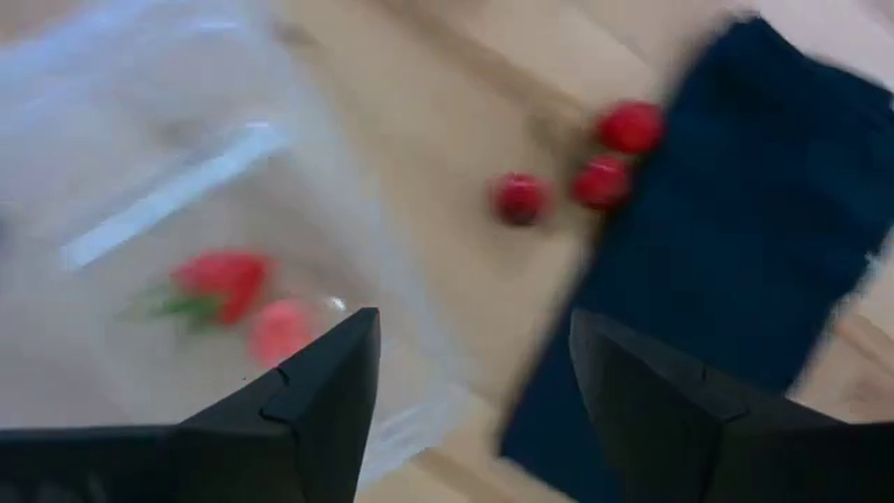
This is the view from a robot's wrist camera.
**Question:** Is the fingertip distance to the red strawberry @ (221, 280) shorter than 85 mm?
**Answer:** No

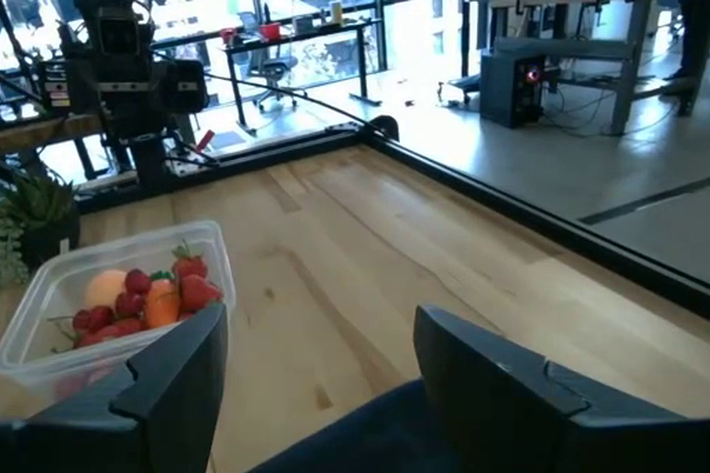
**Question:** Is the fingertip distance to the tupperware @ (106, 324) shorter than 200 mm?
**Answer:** No

